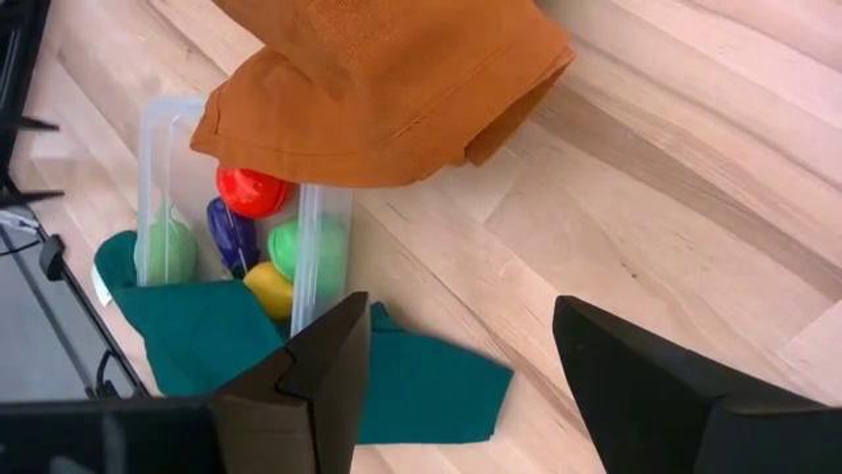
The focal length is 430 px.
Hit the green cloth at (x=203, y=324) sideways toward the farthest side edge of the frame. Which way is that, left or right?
right
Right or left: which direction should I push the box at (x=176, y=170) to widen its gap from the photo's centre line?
left
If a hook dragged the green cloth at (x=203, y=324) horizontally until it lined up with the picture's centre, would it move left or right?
right
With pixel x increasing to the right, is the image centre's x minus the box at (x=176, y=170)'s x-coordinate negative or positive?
positive
